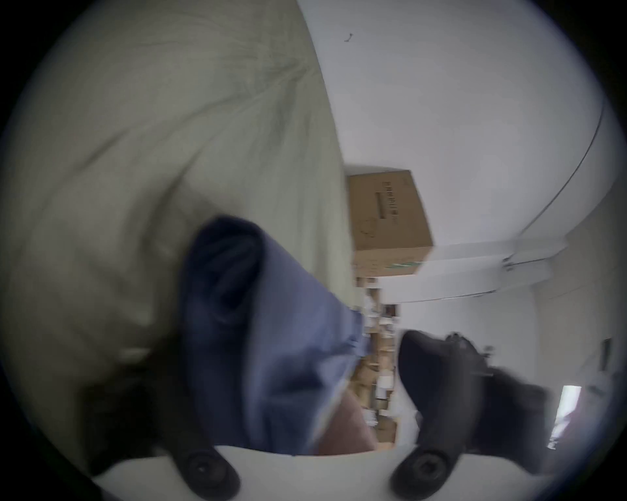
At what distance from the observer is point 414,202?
1.061 metres

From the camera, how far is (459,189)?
1194 millimetres

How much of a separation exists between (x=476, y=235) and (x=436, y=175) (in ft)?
4.620

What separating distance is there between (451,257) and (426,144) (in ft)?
6.619

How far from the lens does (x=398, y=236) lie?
1.001 m

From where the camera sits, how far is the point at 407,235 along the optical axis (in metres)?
0.986

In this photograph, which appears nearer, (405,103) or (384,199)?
(405,103)

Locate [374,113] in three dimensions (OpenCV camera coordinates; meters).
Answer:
(0.327, -0.749, 0.791)

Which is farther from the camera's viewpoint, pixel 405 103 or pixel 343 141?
pixel 343 141

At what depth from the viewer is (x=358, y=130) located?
0.906 m

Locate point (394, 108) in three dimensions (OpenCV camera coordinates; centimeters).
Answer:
(43.2, -76.8, 73.8)

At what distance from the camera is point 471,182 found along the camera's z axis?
109.6cm

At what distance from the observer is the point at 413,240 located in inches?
37.85

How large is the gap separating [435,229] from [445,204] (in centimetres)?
45.4

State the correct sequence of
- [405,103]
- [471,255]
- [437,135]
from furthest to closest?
[471,255], [437,135], [405,103]

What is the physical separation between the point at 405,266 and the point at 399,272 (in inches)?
5.05

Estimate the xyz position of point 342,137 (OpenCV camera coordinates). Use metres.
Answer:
(0.169, -0.675, 0.963)

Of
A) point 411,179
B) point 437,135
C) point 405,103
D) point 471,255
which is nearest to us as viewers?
point 405,103

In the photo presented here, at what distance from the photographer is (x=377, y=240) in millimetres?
1027

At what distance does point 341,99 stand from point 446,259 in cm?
253.3

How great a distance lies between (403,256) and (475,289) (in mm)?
3257

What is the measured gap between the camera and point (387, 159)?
1090mm

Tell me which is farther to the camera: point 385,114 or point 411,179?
point 411,179
